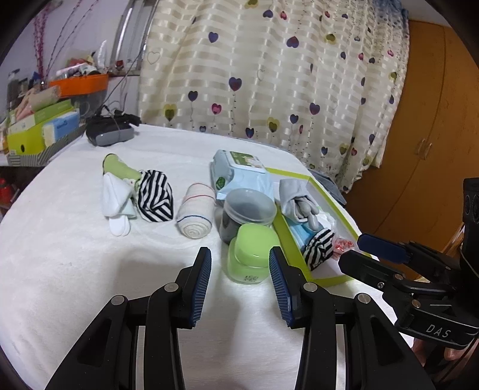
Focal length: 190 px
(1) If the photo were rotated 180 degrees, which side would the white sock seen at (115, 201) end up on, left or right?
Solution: Right.
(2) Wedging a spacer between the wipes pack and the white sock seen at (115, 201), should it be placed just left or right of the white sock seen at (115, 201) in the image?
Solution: Right.
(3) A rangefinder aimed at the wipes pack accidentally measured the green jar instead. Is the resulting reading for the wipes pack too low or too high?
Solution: Too low.
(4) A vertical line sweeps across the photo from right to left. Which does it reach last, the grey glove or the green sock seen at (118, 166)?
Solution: The green sock.
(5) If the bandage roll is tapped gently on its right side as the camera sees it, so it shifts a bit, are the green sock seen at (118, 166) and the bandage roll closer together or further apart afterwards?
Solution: Closer together.
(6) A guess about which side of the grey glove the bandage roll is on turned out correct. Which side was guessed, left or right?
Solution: Left.
